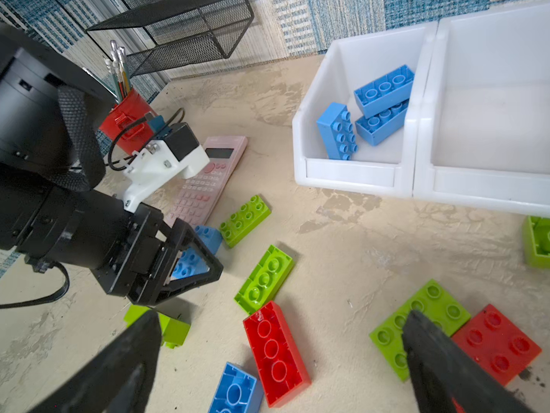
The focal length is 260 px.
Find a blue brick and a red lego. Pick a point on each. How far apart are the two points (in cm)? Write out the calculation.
Blue brick: at (380, 94), depth ≈ 30.1 cm
Red lego: at (283, 373), depth ≈ 20.0 cm
Difference across the image ≈ 25.9 cm
Depth difference = 30.1 - 20.0 = 10.1 cm
Straight-line distance = √(difference across the image² + depth difference²) = √(25.9² + 10.1²) = 27.8 cm
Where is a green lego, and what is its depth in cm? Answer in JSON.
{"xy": [260, 288], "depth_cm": 25.9}
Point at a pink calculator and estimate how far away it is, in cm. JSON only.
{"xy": [201, 190], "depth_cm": 37.7}
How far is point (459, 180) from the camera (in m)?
0.207
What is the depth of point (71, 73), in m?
0.154
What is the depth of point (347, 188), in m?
0.261
